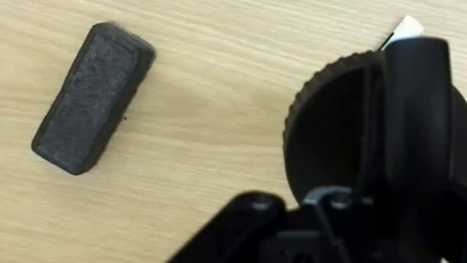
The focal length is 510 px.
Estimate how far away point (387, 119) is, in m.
0.14
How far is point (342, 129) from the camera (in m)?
0.18
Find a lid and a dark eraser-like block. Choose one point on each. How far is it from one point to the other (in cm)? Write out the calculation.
Lid: pixel (326, 130), depth ≈ 18.7 cm
Dark eraser-like block: pixel (93, 98), depth ≈ 42.0 cm
Gap in the image plane ≈ 18.0 cm
Depth gap = 42.0 − 18.7 = 23.3 cm
Total distance = √(gap in the image plane² + depth gap²) = √(18.0² + 23.3²) = 29.4 cm
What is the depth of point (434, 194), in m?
0.14
